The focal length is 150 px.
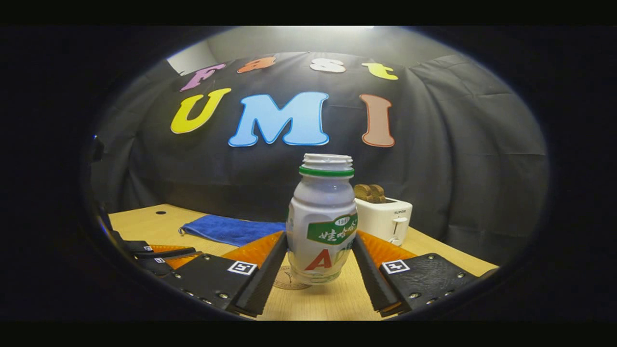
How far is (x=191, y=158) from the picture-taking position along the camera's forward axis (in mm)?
465

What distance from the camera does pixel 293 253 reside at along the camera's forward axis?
0.121 metres

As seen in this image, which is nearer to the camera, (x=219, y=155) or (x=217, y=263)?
(x=217, y=263)

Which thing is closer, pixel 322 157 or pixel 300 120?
pixel 322 157

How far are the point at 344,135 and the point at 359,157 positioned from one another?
10.3 centimetres

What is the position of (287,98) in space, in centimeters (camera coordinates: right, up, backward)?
(-8.3, 37.6, -45.4)

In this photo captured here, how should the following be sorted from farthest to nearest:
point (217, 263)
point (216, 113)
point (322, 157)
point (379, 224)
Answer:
point (216, 113) > point (379, 224) > point (322, 157) > point (217, 263)

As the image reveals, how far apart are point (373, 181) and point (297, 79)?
1.846ft

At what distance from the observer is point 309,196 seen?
0.104 meters

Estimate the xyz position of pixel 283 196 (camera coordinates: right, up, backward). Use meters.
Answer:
(-0.088, -0.044, -0.497)

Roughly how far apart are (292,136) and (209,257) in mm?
472

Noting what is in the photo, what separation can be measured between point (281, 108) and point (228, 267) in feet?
1.802

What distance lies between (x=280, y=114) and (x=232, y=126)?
0.647 feet

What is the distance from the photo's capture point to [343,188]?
10.6cm

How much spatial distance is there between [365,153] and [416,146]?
27.2 cm

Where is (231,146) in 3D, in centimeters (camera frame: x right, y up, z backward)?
(-28.9, 16.2, -46.8)

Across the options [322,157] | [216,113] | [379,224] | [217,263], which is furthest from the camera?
[216,113]

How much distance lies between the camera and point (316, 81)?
445 millimetres

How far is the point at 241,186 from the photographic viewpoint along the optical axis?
1.612 feet

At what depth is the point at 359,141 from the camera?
478mm

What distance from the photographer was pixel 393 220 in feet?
0.933

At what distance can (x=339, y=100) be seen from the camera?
456mm

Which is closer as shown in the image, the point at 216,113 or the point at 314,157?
the point at 314,157
